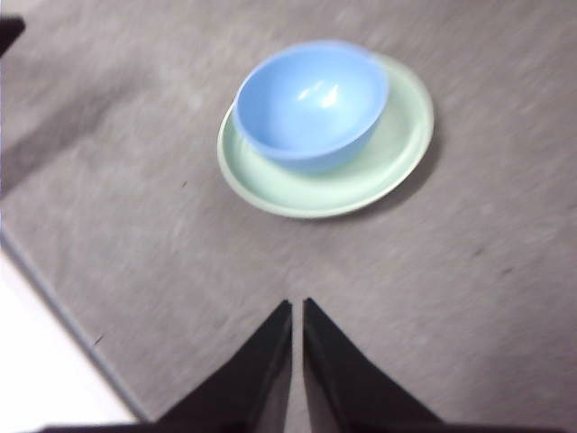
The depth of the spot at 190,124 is 0.455 m.
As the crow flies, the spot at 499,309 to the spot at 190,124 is 0.353 m.
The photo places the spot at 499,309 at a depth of 0.298 m.
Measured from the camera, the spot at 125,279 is 0.365 m away.
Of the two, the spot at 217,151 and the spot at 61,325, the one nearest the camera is the spot at 61,325.
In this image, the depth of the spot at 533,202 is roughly 0.337 m.
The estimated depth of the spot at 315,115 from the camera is 0.416 m.
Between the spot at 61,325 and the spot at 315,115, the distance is 0.303 m.
